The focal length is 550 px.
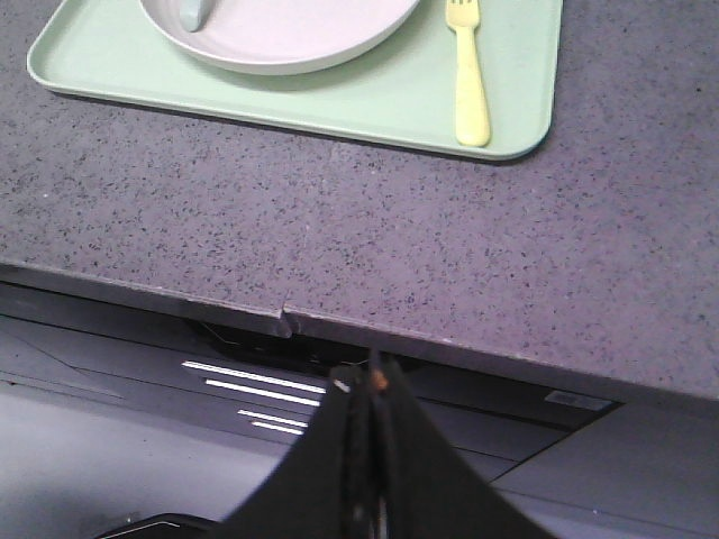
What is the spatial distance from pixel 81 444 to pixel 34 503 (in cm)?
12.7

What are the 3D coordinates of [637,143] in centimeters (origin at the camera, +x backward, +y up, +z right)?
(-36.2, 7.3, 18.2)

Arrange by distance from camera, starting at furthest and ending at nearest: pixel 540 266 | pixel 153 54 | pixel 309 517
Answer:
pixel 153 54 → pixel 540 266 → pixel 309 517

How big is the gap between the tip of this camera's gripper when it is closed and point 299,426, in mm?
704

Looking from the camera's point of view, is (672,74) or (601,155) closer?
(601,155)

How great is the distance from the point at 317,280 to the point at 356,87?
0.495 ft

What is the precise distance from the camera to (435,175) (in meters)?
0.36

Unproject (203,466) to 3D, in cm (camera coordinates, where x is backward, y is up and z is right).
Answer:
(-105.7, -39.9, -28.9)

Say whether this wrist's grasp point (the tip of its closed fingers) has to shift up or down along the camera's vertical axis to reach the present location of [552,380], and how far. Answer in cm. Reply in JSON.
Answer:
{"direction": "down", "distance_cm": 3.8}

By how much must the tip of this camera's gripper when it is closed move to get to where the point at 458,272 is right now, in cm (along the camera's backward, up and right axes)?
(-21.0, 2.3, 5.8)

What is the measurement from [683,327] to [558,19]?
0.23 m

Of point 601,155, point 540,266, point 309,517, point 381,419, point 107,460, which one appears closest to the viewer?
point 309,517

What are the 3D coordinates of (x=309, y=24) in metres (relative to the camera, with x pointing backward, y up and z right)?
(-0.423, 0.176, -0.035)

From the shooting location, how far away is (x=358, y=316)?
0.32 meters

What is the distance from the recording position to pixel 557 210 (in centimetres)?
34.2

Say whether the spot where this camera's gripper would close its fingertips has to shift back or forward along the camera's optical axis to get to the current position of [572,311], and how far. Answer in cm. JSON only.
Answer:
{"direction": "forward", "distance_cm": 19.6}

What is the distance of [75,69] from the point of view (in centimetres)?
41.3

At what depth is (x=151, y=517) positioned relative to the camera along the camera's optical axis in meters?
1.01

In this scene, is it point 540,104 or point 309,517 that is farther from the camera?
point 540,104

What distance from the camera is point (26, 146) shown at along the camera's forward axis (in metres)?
0.39

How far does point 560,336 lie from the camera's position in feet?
1.00

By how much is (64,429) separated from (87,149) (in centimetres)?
91.3

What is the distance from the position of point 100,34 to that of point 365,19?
20.4 centimetres

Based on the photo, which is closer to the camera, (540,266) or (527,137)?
(540,266)

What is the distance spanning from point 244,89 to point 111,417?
0.93m

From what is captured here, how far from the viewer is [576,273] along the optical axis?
32.2 centimetres

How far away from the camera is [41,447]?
108.6 cm
